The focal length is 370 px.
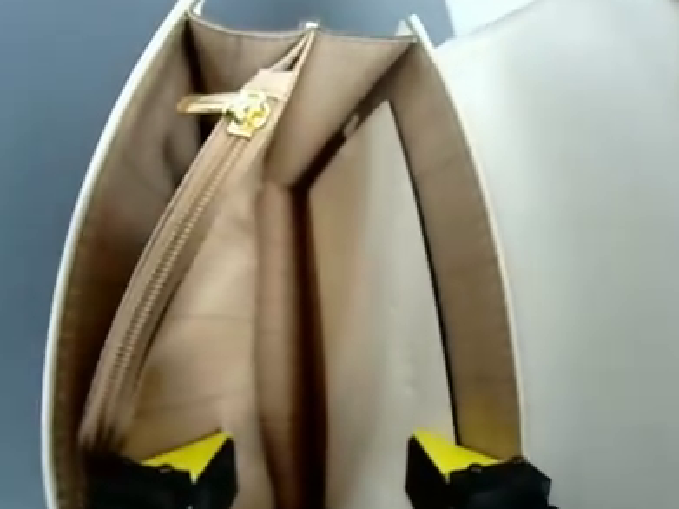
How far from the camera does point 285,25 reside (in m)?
0.235

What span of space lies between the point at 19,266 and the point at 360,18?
12.60 inches

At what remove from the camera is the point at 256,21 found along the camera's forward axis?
21.9cm

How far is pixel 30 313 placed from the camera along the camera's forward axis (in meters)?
0.120

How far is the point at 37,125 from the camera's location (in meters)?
0.130

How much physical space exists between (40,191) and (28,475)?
133 mm

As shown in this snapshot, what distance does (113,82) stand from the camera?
0.157m

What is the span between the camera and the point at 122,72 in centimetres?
16.0

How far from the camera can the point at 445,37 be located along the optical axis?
1.244 feet

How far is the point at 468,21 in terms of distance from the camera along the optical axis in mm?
381

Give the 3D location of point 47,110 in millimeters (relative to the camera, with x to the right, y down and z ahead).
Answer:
(-144, -79, 133)

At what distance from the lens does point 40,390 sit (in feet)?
0.380

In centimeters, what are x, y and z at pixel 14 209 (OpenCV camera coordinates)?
(-14.8, -2.7, 12.0)

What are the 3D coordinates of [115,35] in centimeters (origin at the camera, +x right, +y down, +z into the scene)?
(-12.6, -13.3, 15.8)

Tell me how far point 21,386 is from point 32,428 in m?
0.020
